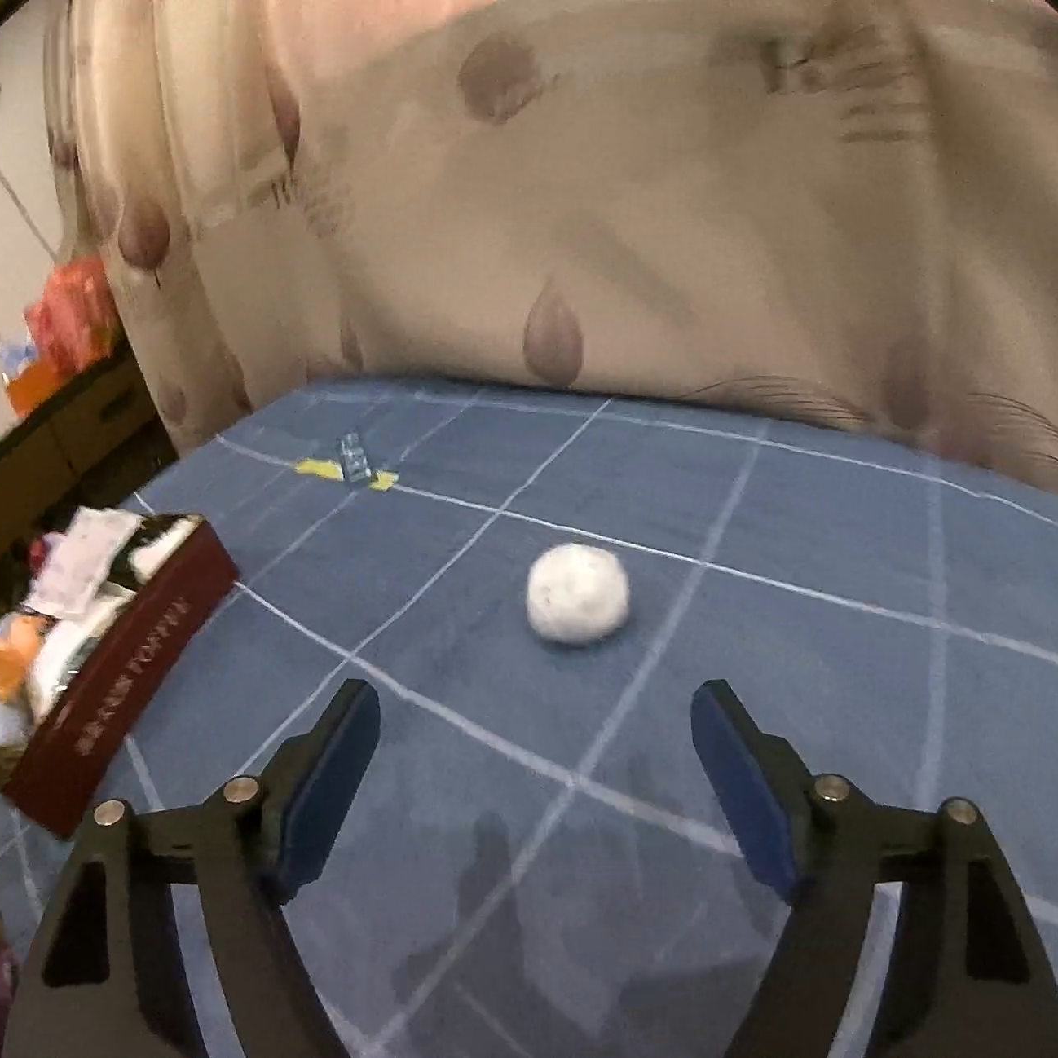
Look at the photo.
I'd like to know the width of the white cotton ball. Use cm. 4.3
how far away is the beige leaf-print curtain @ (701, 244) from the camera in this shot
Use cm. 27.4
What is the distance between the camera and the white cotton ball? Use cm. 19.5
